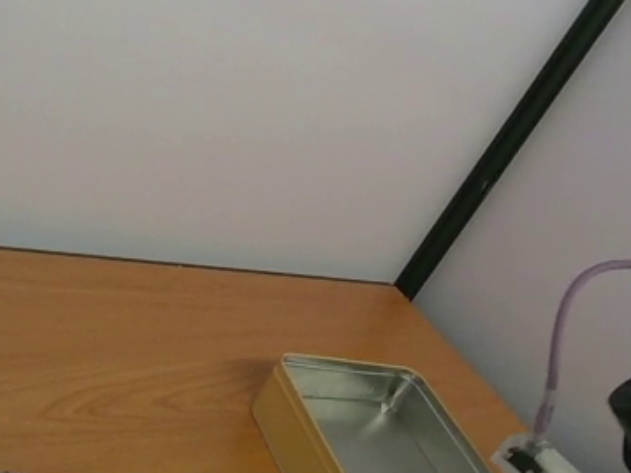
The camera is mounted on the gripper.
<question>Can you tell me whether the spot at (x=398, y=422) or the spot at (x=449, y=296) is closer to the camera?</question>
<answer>The spot at (x=398, y=422).</answer>
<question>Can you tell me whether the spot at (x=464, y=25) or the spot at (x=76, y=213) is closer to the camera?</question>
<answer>The spot at (x=76, y=213).</answer>
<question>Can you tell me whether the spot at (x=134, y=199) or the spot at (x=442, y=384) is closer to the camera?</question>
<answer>The spot at (x=134, y=199).</answer>
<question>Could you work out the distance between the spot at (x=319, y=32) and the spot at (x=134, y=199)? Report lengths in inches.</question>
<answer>10.1 inches.</answer>
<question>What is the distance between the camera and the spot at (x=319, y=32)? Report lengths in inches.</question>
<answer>28.1 inches.</answer>
